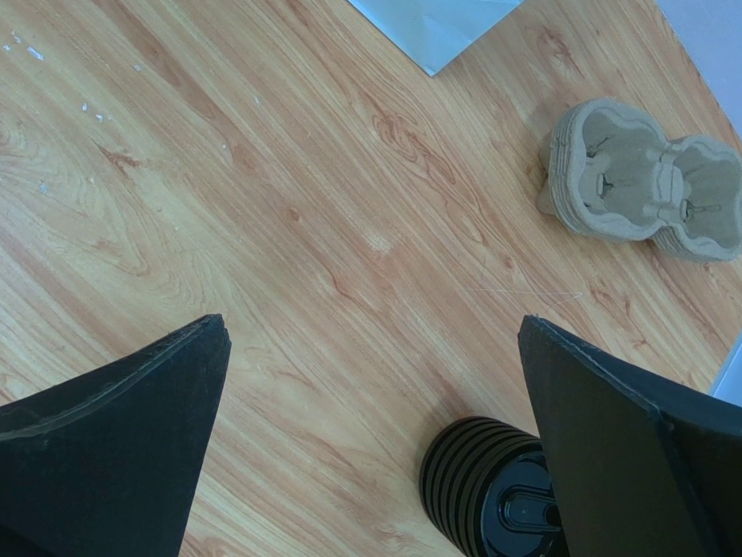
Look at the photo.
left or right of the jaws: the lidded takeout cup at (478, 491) Should be right.
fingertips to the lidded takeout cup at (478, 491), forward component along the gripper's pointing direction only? 1.0 cm from the fingertips.
